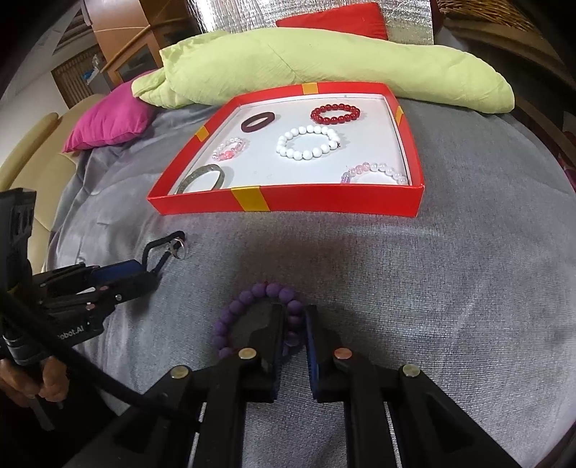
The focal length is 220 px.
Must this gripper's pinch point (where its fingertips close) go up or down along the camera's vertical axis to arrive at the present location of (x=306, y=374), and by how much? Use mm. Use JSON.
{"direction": "down", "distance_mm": 33}

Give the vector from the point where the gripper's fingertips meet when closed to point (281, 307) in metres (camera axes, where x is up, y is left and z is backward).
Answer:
(0.009, 0.007, 0.018)

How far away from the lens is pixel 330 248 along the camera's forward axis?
0.15 metres

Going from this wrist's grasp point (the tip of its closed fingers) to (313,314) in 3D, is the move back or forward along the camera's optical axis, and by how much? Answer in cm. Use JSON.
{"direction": "back", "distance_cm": 2.4}

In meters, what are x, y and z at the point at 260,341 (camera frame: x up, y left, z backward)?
(-0.036, 0.013, -0.086)

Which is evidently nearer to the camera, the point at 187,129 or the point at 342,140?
the point at 342,140

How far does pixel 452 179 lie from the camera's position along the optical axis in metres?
0.16

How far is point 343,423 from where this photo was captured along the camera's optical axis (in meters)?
0.09

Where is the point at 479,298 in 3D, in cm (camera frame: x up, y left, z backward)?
(-2.9, -12.3, -10.5)

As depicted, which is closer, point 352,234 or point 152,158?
point 352,234

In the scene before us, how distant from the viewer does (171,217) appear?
0.22 metres

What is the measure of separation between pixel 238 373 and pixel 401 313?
0.10 metres

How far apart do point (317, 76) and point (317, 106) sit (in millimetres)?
76

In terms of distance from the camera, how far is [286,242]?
161 mm

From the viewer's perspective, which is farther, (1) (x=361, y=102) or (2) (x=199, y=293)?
(1) (x=361, y=102)

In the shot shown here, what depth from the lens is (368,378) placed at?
6.2cm

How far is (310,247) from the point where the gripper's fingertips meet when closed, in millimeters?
49

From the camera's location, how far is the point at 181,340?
140mm

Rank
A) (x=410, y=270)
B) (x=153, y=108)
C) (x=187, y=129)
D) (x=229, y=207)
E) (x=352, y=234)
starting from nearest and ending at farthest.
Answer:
(x=410, y=270) < (x=352, y=234) < (x=229, y=207) < (x=187, y=129) < (x=153, y=108)

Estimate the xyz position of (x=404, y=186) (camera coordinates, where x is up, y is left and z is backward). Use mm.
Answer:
(44, -73, -127)

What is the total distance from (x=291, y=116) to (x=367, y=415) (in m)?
0.33

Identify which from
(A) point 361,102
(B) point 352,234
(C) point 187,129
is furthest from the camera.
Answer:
(C) point 187,129

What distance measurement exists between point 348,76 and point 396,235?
11.64 inches

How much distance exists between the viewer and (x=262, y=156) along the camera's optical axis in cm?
22.5

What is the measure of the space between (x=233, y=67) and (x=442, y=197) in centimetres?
41.1

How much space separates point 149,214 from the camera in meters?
0.24

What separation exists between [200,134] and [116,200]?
21.1cm
